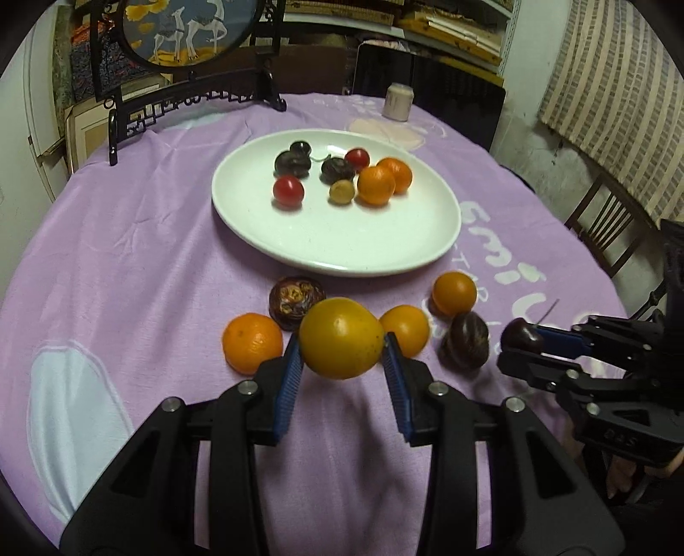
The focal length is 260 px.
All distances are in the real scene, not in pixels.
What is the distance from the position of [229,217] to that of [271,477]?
0.597 feet

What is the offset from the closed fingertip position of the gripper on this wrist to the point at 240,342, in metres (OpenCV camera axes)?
(-0.056, 0.005, 0.005)

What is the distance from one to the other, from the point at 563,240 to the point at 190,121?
750 millimetres

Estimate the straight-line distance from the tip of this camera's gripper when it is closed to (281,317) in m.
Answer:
0.052

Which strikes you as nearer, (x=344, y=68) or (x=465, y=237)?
(x=465, y=237)

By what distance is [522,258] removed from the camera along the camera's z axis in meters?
0.269

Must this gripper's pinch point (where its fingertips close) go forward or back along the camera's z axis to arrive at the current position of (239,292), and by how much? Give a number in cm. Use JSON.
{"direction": "forward", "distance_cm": 5.7}

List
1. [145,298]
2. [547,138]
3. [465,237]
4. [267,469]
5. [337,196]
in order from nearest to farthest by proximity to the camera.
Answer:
[267,469]
[145,298]
[337,196]
[465,237]
[547,138]

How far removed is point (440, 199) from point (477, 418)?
0.853 feet

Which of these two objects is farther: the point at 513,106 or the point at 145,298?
the point at 513,106

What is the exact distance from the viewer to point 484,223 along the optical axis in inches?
11.94

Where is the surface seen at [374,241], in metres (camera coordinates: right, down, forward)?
(0.030, -0.028, 0.238)

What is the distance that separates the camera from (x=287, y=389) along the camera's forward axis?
82 millimetres

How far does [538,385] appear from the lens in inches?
4.09

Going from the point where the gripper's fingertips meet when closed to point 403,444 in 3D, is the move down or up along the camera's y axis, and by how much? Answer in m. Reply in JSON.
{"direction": "down", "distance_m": 0.070}

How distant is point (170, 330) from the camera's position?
0.493 ft

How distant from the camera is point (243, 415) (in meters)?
0.063

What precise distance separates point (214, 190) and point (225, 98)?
0.419m

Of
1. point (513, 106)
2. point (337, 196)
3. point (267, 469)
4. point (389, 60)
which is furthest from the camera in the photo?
point (513, 106)

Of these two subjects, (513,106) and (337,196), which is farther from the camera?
(513,106)

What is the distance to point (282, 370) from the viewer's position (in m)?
0.089

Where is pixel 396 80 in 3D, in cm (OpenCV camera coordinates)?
(27.1, -94.3, 102.4)

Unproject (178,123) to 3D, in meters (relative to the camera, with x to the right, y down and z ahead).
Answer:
(-0.350, -0.316, 0.415)

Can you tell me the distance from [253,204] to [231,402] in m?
0.212

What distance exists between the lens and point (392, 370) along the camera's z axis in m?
0.095

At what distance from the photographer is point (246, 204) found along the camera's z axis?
0.783 ft
